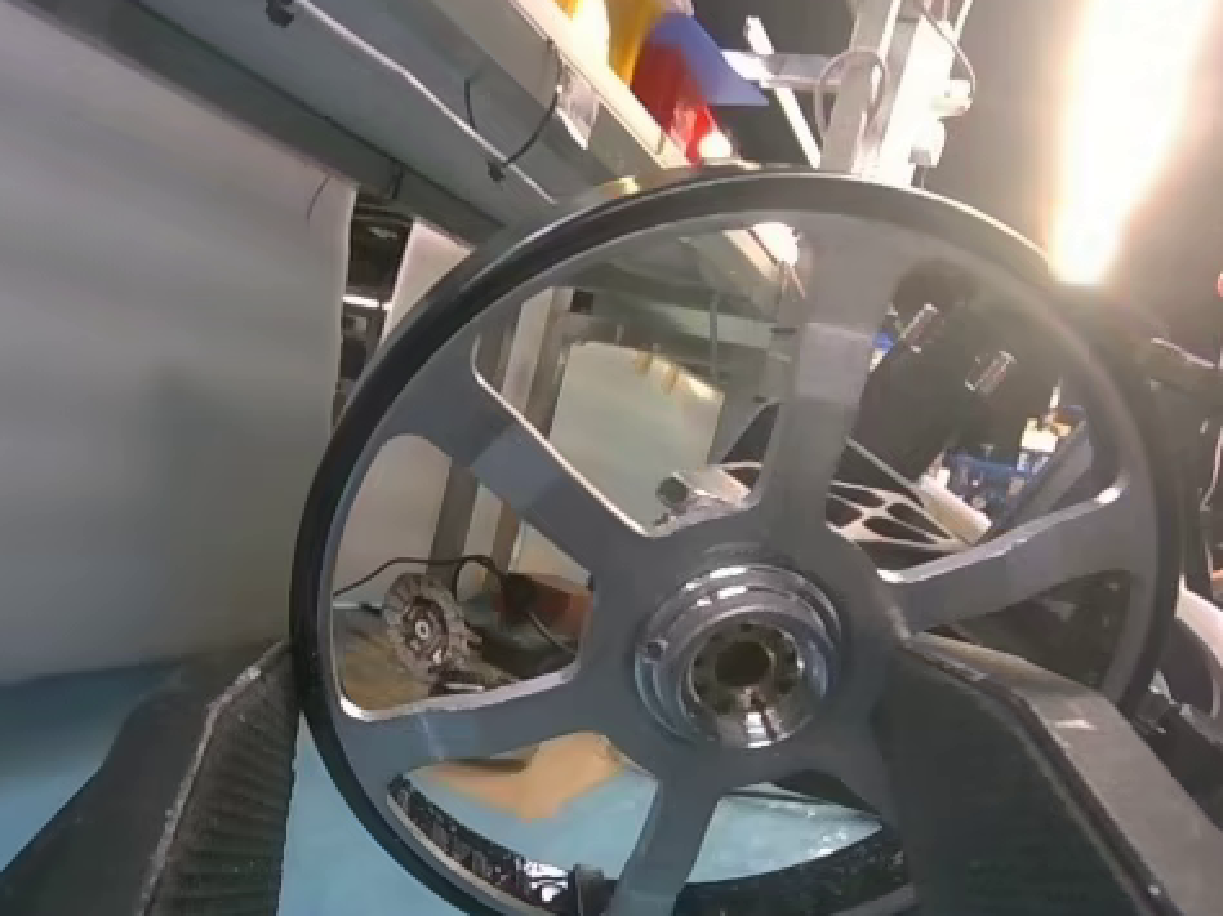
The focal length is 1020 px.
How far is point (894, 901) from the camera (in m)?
0.110
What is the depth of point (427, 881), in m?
0.109
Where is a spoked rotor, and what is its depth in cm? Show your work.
Position in the image: (741, 633)
Endpoints: (410, 868), (1025, 246)
Apparent size = sqrt((1025 - 410)^2 + (868 - 246)^2) = 875 px
Real size ≈ 8.3 cm
Depth = focal length * real size / apparent size = 1020 * 8.3 / 875 = 9.7 cm
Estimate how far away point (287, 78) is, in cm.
64.3
